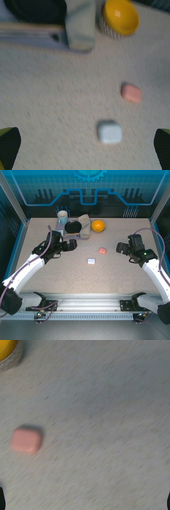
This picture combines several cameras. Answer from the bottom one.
On which side, left or right, of the fingers is the salmon-pink charging case @ (26, 439)?

Left.

How far in front of the end effector tip, along its axis, is the salmon-pink charging case @ (26, 439)?

0.206 metres.

